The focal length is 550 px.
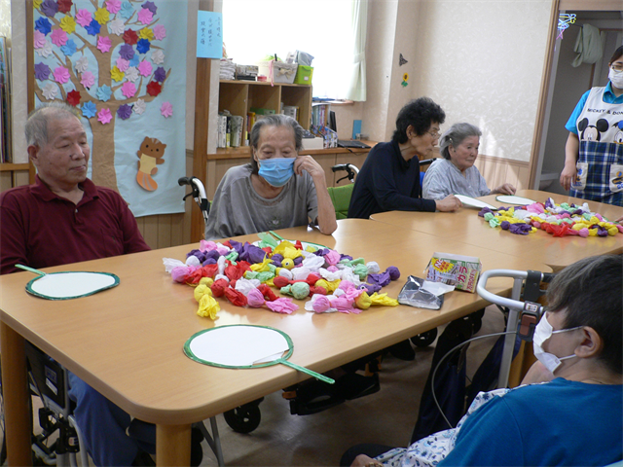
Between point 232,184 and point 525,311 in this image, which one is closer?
point 525,311

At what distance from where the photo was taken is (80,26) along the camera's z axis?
3.36 m

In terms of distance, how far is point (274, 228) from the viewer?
7.83ft

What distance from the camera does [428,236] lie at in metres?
2.35

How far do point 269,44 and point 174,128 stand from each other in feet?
4.42

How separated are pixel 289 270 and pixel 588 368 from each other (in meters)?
0.93

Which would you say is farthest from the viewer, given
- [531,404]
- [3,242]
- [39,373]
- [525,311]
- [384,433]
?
[384,433]

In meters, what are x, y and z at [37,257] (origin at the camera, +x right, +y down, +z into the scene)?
(-0.94, 0.08, 1.89)

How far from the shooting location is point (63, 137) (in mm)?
1948

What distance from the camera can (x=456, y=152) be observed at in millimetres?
3234

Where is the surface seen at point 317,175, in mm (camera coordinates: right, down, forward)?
(26, -236, 2260)

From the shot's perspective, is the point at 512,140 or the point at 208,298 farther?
the point at 512,140

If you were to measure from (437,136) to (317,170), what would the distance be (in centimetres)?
100

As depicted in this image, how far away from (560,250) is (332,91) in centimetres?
357

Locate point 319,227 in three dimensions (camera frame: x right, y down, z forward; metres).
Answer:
(0.03, -0.03, 2.27)

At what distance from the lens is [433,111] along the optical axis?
115 inches

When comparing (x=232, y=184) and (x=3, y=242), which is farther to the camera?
(x=232, y=184)

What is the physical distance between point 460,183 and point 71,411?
248 centimetres

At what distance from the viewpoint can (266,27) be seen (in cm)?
475

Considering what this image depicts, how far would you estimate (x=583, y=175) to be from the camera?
140 inches

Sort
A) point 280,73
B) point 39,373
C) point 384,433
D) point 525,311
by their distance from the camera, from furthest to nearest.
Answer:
point 280,73, point 384,433, point 39,373, point 525,311

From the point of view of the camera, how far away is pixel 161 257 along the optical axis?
1.86m

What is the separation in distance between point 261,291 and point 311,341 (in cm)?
29
